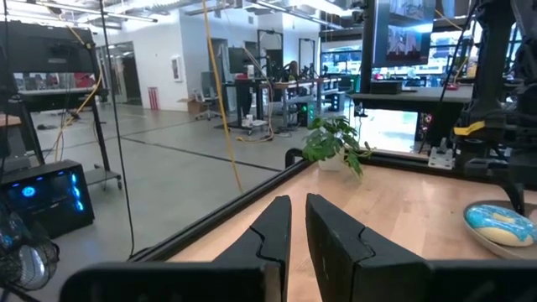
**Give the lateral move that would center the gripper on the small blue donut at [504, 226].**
32.0 centimetres to the right.

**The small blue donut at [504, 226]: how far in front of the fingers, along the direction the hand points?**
Approximately 22.7 centimetres.

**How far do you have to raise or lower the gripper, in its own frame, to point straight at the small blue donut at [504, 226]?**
17.2 centimetres down.

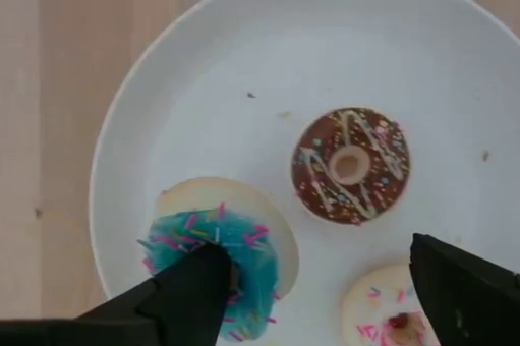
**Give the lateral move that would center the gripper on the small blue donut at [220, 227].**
2.8 centimetres to the left.

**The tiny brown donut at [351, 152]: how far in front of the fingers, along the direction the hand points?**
Approximately 2.8 centimetres.

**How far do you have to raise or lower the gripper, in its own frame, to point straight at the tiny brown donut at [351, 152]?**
2.4 centimetres up.

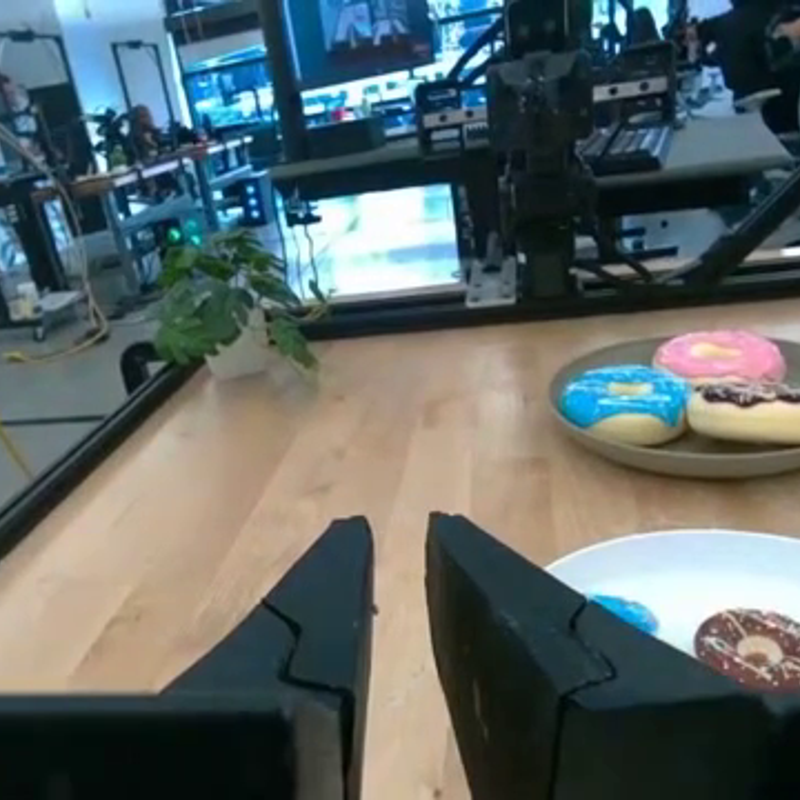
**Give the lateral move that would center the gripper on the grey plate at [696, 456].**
19.5 centimetres to the right.

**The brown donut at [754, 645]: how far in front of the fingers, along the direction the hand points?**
Approximately 12.8 centimetres.

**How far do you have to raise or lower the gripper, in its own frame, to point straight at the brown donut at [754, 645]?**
12.2 centimetres down.

